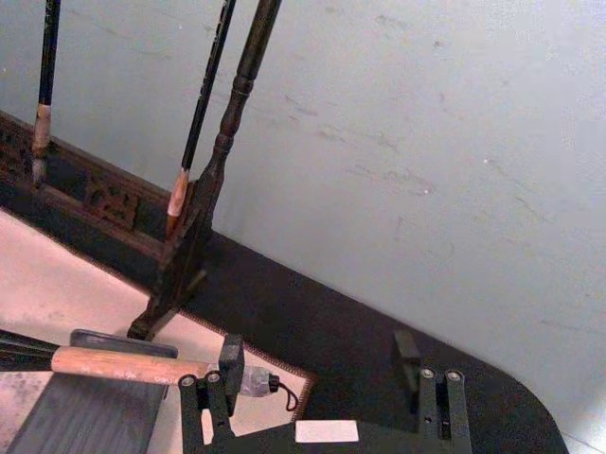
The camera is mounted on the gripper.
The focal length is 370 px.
**Question:** Say the depth of the surface at 78,30.
**Answer:** 44.0 centimeters

**Question:** From the camera's point of view, is the surface at 267,178 more than 30 centimeters away?
**Answer:** yes

**Question:** how much farther is the surface at 251,245 compared to the surface at 52,217
**Answer:** 9.7 centimeters

**Question:** Which one is closer up, the surface at 454,270 or the surface at 549,169?
**Answer:** the surface at 549,169

